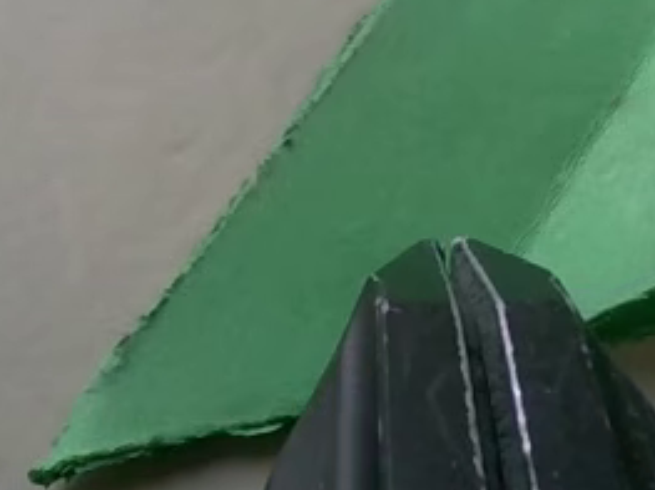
Operator: How far is it from point (183, 222) over to point (529, 80)? (Unit: centimetres)
Robot: Looks like 4.6 centimetres.
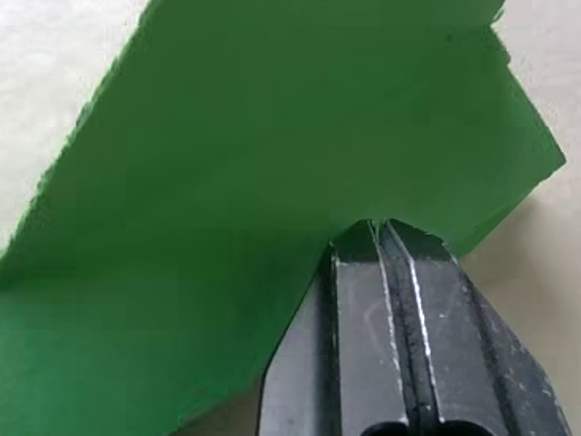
Operator: How far is it from point (572, 270) over to point (22, 384)? (Unit: centimetres)
Robot: Looks like 12.2 centimetres.
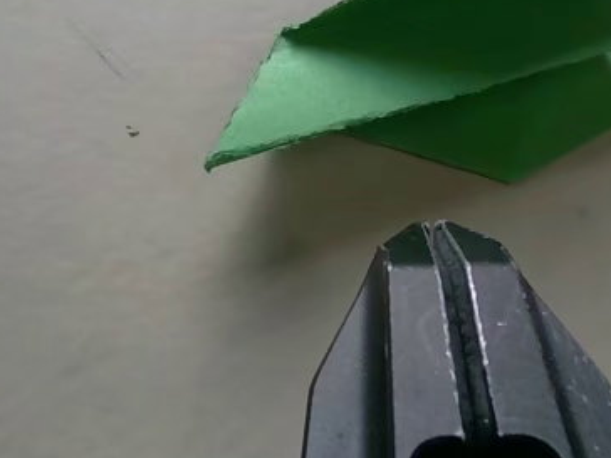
Operator: How far is it from point (427, 348) over to point (313, 242)? (Unit: centimetres)
Robot: Looks like 8.3 centimetres.
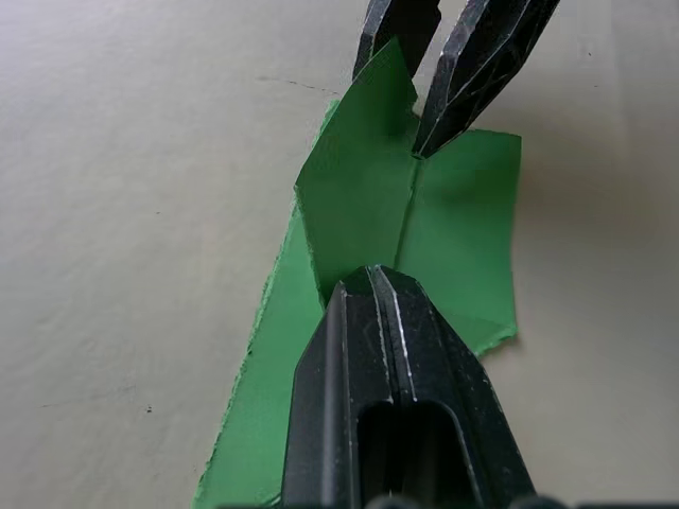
Operator: How far is it from point (397, 29) over to point (466, 173)? (Unit: centimetres)
Robot: Looks like 5.8 centimetres.
